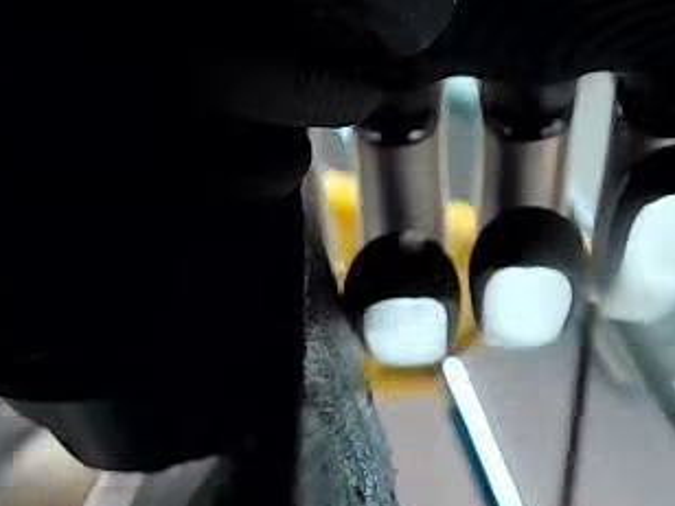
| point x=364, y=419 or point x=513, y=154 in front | point x=364, y=419 |
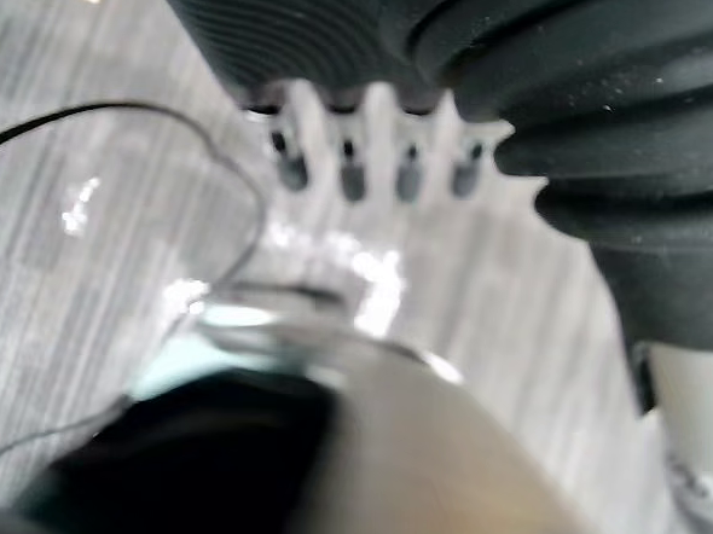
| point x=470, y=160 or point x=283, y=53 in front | point x=283, y=53 |
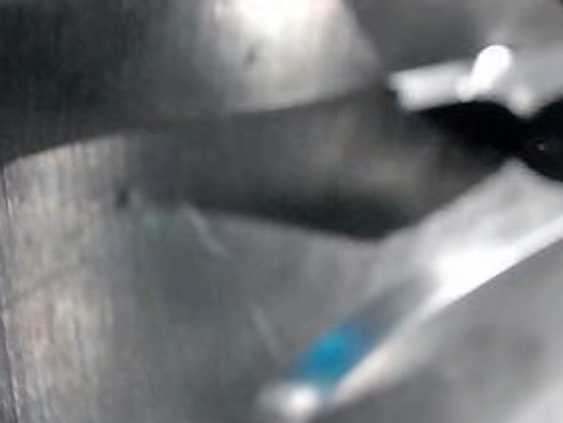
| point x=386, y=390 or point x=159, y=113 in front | point x=159, y=113 |
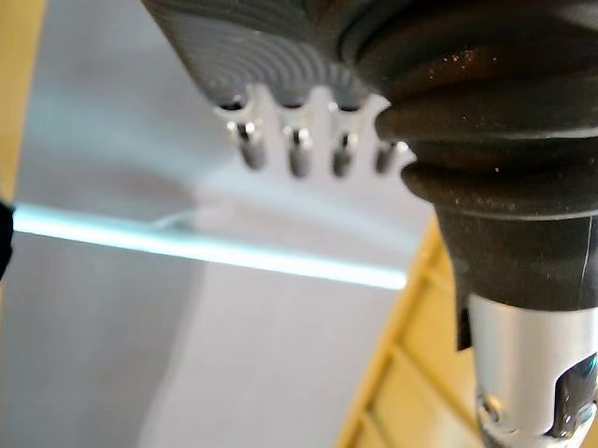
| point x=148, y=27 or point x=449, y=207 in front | point x=449, y=207 |
